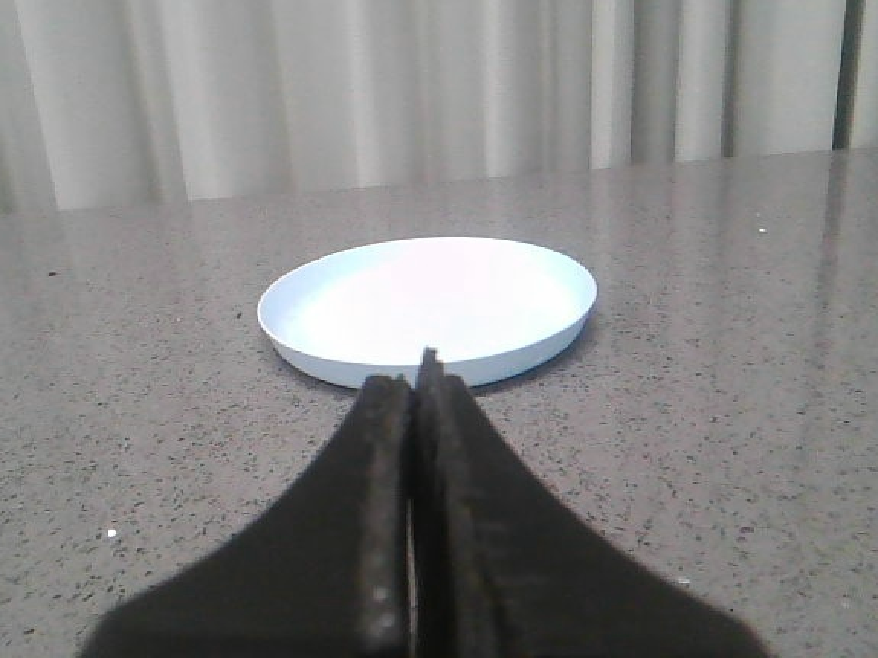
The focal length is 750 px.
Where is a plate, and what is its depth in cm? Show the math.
Position in the image: (498, 306)
Endpoints: (258, 314), (590, 309)
Apparent size = √((590 - 258)² + (314 - 309)²) = 332 px
Actual size ≈ 17.5 cm
Distance = focal length · actual size / apparent size = 750 · 17.5 / 332 = 39.5 cm
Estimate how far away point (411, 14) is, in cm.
72.4
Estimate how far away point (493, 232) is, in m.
0.58
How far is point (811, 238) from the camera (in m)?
0.50
